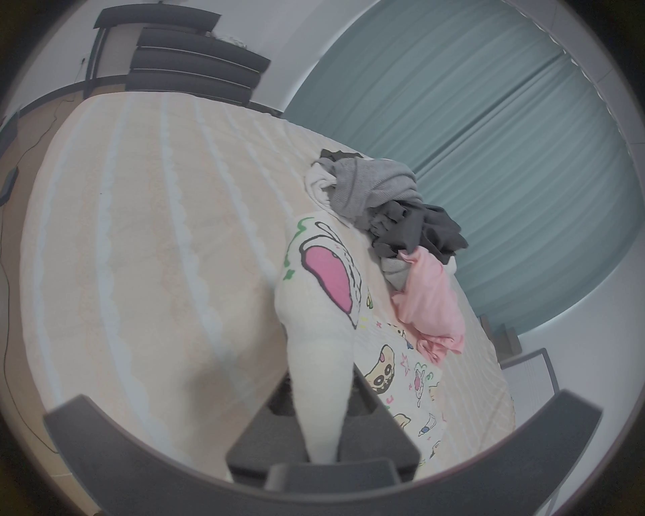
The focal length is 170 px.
the point at x=431, y=344 depth (from camera): 27.9cm
the point at x=419, y=261 depth (from camera): 27.3cm
the point at x=244, y=324 depth (from camera): 14.4cm
the point at x=393, y=114 depth (from camera): 111.3cm
the point at x=234, y=115 depth (from camera): 33.0cm
